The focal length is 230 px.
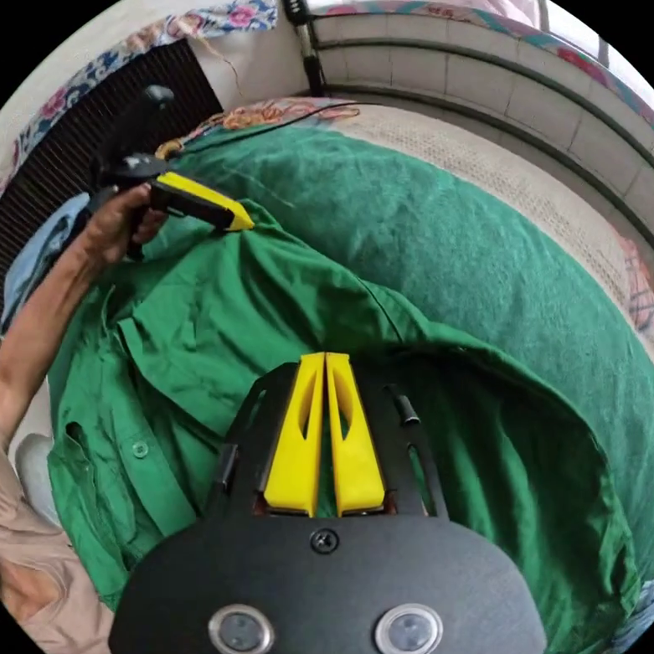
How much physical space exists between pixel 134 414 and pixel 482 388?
1.240 ft

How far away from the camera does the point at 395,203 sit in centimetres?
27.3

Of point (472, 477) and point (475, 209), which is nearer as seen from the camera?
point (472, 477)

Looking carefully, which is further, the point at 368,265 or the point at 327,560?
the point at 368,265

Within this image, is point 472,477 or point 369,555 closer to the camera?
point 369,555

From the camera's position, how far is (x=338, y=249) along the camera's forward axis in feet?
0.91

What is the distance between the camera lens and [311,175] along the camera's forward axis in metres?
0.33

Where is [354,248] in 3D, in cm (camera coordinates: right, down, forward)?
(3.2, -9.3, 27.0)

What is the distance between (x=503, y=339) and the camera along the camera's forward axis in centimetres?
18.5

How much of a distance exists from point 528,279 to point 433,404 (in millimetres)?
175

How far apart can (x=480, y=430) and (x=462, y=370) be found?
0.06 m

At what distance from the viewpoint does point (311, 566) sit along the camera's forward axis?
3.3cm

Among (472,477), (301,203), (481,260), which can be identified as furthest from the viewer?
(301,203)

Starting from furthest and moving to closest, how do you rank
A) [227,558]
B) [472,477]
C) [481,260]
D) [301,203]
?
[301,203] > [481,260] > [472,477] > [227,558]

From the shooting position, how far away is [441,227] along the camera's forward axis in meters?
0.24

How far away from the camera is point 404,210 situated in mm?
265

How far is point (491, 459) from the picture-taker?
0.15 m

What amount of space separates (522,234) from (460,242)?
9.2 centimetres

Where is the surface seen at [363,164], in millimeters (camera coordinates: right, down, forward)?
(54, -252, 319)

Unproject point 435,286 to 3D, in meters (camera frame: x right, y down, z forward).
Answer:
(0.108, -0.043, 0.223)

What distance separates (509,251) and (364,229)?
0.17 m

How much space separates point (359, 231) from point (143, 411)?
344mm

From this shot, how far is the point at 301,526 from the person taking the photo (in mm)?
41
